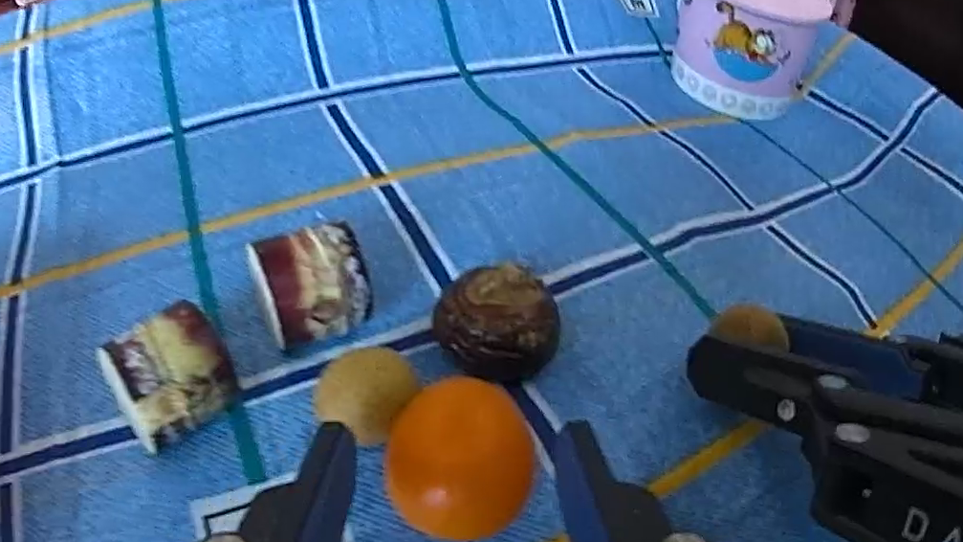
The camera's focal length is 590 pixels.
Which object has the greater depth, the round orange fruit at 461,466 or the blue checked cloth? blue checked cloth
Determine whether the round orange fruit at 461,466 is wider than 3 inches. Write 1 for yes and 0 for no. 0
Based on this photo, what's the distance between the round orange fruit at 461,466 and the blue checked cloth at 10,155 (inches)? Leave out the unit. 10
